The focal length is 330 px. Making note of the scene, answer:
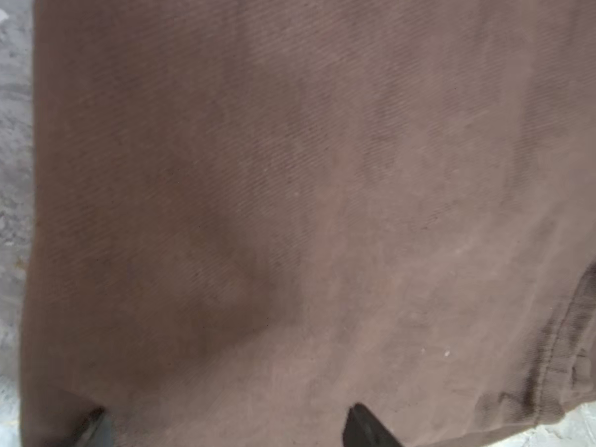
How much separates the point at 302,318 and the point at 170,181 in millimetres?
66

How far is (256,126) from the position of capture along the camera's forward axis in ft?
0.307

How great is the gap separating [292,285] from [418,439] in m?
0.129

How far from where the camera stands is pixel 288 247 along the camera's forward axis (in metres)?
0.111

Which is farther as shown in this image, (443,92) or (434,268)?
(434,268)

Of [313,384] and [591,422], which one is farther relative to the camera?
[591,422]

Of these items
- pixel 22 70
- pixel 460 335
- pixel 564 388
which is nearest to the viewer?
pixel 22 70

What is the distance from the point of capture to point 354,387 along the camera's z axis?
0.485 feet

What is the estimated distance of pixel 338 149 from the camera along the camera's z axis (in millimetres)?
104

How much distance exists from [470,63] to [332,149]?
46 millimetres

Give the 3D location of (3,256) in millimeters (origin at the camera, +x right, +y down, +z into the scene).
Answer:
(-86, 9, 81)

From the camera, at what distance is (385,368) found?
151mm

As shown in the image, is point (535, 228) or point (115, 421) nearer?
point (115, 421)

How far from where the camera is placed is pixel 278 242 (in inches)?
4.31

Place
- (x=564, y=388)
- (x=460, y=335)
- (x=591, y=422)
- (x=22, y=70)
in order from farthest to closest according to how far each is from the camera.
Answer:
1. (x=591, y=422)
2. (x=564, y=388)
3. (x=460, y=335)
4. (x=22, y=70)

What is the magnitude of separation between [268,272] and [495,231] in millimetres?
90

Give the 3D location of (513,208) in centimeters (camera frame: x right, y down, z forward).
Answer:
(7.7, -0.5, 14.3)

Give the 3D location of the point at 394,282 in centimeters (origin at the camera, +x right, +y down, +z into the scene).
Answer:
(3.4, 2.1, 13.4)

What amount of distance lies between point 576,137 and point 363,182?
0.272ft

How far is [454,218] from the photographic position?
133 millimetres

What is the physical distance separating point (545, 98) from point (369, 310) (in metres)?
0.086

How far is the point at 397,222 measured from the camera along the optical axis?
12.3 cm

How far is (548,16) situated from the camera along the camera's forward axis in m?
0.118
